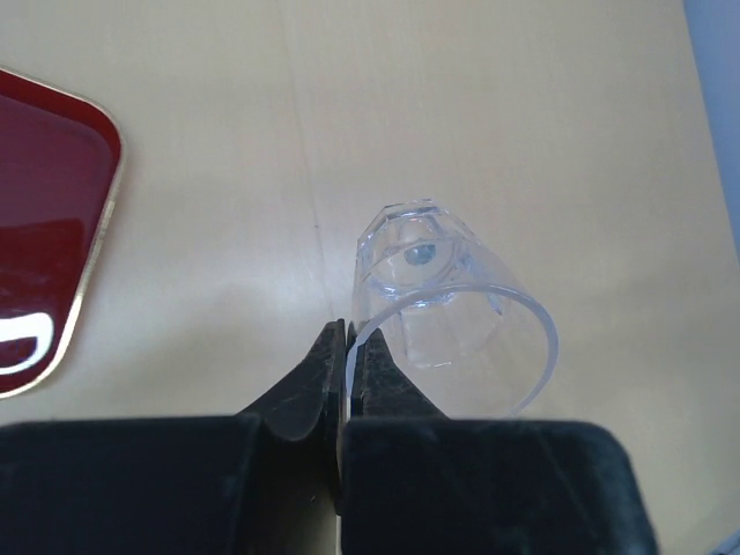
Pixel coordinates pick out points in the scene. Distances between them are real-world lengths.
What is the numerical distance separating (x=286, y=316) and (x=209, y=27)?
203mm

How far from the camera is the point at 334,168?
33.5cm

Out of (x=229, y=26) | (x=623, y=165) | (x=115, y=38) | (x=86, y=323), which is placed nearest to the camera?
(x=86, y=323)

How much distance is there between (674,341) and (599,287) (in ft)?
0.46

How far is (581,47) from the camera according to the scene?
494 mm

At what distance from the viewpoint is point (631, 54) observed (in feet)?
1.77

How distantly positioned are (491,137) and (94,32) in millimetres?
312

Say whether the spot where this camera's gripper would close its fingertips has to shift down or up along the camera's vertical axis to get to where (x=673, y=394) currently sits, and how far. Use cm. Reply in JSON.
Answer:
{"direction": "down", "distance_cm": 10.7}

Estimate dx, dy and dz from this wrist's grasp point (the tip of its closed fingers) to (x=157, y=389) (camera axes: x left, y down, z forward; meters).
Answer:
(0.120, 0.045, 0.114)

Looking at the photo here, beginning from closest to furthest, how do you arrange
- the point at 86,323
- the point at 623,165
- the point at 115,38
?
the point at 86,323 < the point at 115,38 < the point at 623,165

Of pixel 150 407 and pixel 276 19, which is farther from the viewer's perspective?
pixel 276 19

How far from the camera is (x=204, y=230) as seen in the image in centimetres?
28.6

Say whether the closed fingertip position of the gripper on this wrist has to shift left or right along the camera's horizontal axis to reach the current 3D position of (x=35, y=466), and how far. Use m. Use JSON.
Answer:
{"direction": "left", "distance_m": 0.019}

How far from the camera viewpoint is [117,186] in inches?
10.37

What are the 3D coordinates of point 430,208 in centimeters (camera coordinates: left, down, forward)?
(-4.7, -6.1, 36.8)

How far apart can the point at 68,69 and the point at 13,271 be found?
122 millimetres

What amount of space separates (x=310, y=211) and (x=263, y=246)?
44 mm

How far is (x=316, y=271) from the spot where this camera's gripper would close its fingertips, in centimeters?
17.4

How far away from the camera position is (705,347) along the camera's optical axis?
1.767 feet

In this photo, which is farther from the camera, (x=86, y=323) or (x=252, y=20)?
(x=252, y=20)

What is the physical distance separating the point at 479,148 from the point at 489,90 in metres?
0.06

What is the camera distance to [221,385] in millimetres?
280

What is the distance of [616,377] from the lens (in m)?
0.46

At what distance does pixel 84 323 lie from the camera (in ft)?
0.82

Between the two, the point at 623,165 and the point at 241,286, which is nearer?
the point at 241,286

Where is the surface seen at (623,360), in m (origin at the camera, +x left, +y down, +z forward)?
(-0.259, 0.078, 0.463)

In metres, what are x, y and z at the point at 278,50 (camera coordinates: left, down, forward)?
(0.069, -0.169, 0.326)
